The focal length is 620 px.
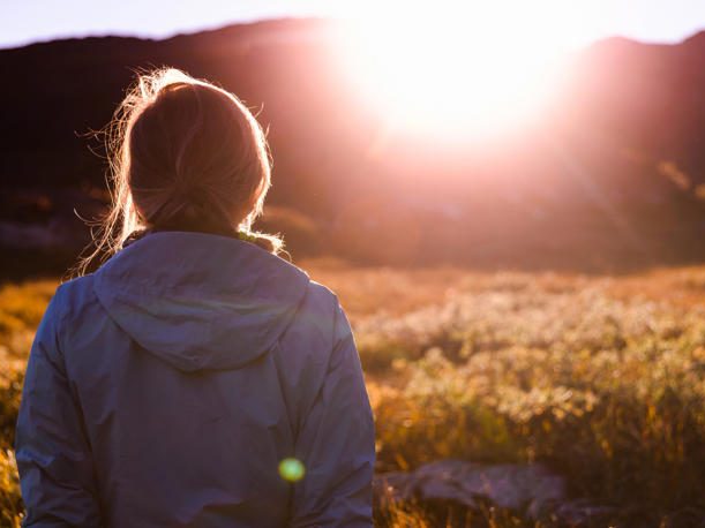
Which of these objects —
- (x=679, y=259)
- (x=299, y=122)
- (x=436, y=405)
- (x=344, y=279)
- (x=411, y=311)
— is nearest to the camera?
(x=436, y=405)

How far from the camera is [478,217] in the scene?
33363 mm

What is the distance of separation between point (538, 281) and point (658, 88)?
42.1 metres

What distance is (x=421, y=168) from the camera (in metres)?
39.0

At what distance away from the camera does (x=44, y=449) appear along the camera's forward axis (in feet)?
5.52

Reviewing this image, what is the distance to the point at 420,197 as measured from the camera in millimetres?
34729

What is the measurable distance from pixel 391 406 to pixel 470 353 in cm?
298

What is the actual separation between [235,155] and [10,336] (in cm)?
916

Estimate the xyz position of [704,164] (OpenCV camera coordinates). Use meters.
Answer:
(28.85, -8.18, 51.24)

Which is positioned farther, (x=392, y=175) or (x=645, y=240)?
(x=392, y=175)

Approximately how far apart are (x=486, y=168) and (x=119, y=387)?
133 feet

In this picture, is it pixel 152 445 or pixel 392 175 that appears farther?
pixel 392 175

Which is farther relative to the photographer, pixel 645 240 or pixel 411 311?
pixel 645 240

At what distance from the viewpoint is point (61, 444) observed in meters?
1.69

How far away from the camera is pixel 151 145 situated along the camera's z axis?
1.71 m

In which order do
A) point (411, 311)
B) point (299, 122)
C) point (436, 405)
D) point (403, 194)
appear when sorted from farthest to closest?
1. point (299, 122)
2. point (403, 194)
3. point (411, 311)
4. point (436, 405)

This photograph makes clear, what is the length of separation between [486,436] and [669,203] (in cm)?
3880

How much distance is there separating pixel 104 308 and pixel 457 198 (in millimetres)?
35021

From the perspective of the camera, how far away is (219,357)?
1.61 metres

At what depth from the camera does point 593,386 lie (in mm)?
5342

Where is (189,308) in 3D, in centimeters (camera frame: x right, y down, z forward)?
(-41, 11, 158)

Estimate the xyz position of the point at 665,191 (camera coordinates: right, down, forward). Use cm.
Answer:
(2095, -483, 4187)

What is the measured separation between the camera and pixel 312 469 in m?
1.74
